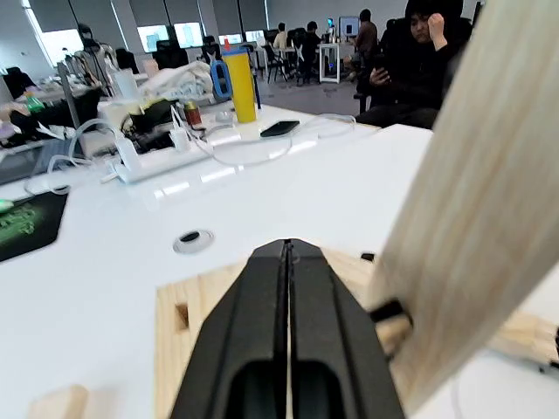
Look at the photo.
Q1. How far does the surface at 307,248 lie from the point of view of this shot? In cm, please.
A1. 9.0 cm

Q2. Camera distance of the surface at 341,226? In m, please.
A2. 0.378 m

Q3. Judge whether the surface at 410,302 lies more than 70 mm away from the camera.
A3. yes

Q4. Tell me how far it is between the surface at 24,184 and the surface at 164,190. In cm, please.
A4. 41.6 cm

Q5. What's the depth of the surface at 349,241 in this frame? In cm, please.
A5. 34.8 cm

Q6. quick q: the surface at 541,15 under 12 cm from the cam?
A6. yes

